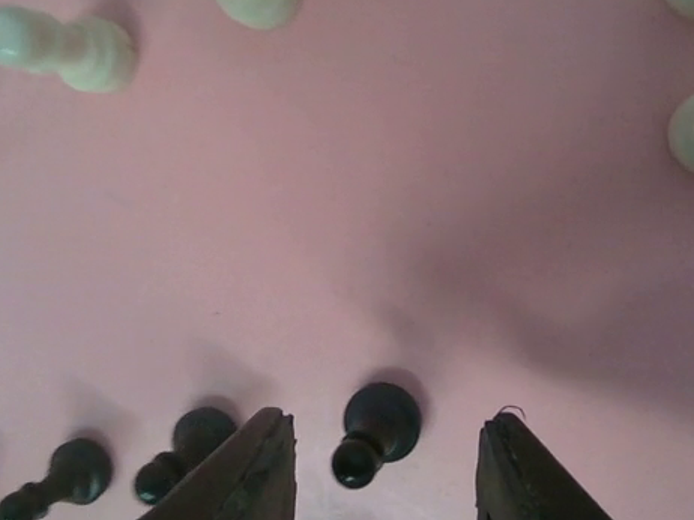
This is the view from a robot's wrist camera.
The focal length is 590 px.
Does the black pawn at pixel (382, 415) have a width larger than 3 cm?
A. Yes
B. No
B. No
